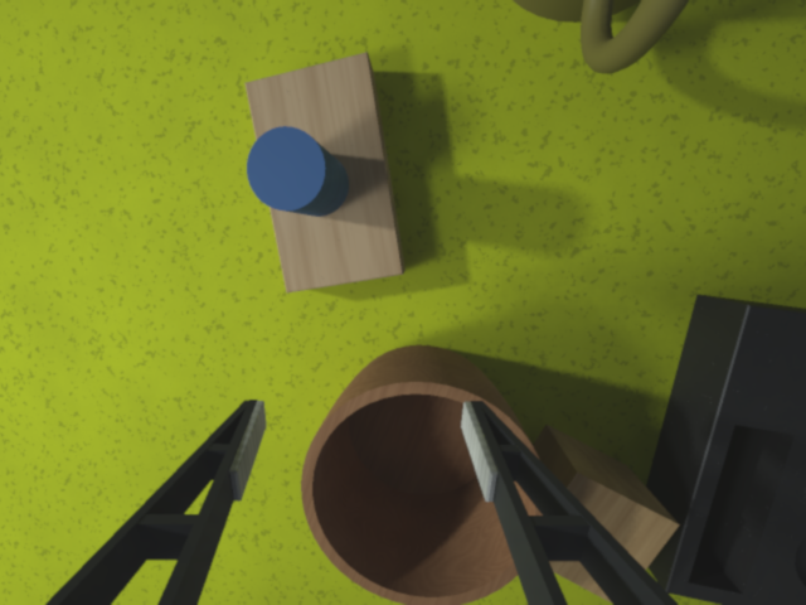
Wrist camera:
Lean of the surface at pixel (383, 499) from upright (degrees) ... 5
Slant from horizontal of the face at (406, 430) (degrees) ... 0
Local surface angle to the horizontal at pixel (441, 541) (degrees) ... 87
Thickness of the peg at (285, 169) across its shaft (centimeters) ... 2.6
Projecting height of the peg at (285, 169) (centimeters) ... 4.3
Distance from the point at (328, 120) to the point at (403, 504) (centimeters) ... 17.7
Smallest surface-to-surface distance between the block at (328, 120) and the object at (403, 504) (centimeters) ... 3.4
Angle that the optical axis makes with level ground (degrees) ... 81
